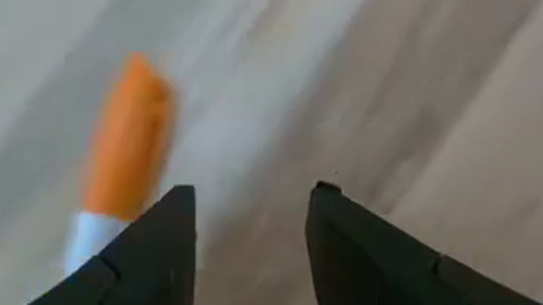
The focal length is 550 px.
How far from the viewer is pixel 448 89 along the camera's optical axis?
0.444 ft

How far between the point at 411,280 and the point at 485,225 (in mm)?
66

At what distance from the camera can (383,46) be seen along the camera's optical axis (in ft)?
0.449

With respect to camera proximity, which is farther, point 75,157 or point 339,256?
point 75,157

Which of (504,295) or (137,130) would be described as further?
(137,130)

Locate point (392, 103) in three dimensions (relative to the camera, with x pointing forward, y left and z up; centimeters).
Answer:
(13.5, -2.8, 1.2)

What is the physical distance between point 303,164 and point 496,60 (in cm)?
5.2

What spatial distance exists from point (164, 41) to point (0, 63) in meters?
0.045

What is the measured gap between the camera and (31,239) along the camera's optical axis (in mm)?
132

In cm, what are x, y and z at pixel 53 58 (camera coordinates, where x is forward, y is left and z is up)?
(13.8, 5.8, 2.5)

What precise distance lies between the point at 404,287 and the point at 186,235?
1.31 inches

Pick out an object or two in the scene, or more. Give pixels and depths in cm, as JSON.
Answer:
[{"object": "orange-capped marker", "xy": [123, 147], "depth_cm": 13.0}]

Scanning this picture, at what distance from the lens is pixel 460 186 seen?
132mm

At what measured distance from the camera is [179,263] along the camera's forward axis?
0.079m

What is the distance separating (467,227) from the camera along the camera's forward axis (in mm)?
131

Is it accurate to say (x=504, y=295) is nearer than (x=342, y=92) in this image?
Yes

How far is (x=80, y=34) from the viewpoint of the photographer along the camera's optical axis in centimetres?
13.9

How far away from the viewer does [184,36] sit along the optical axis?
0.138 m
